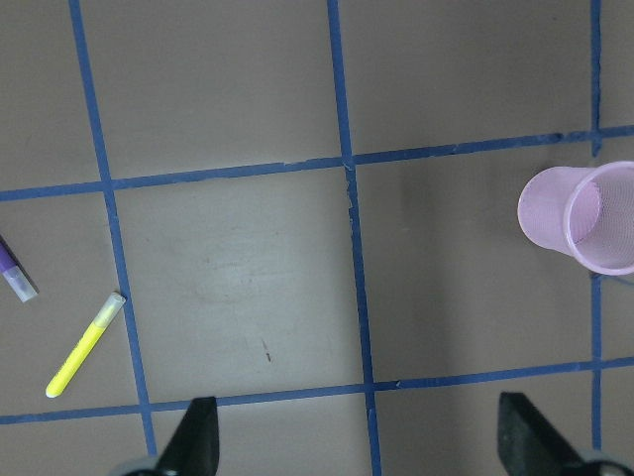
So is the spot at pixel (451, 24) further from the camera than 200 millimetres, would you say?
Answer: yep
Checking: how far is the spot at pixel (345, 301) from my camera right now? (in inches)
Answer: around 18.7 inches
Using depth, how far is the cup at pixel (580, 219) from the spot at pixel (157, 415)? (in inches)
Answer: around 19.1 inches
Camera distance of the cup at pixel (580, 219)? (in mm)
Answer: around 455 millimetres
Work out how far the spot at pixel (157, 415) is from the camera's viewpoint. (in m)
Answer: around 0.497 metres
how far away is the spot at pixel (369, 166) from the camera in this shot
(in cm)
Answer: around 45.2 centimetres
